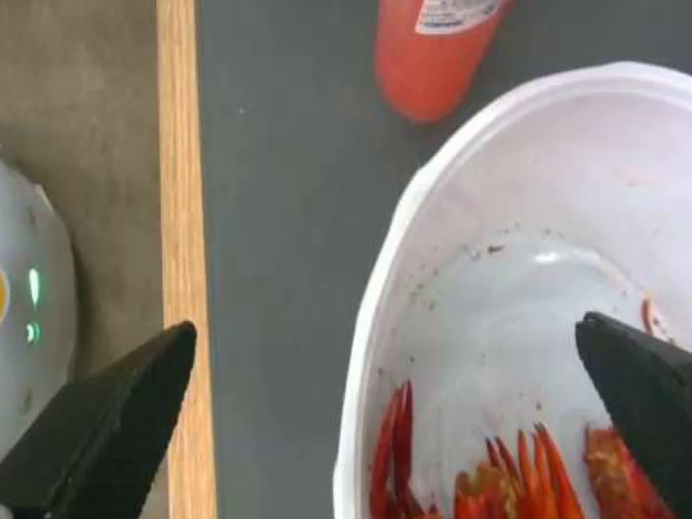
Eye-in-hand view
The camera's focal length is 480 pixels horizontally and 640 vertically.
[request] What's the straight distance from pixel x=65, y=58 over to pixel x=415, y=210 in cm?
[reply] 118.4
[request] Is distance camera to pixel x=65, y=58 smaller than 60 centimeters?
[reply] no
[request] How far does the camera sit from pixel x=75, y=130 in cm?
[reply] 106.1
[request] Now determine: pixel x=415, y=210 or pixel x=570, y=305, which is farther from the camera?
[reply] pixel x=570, y=305
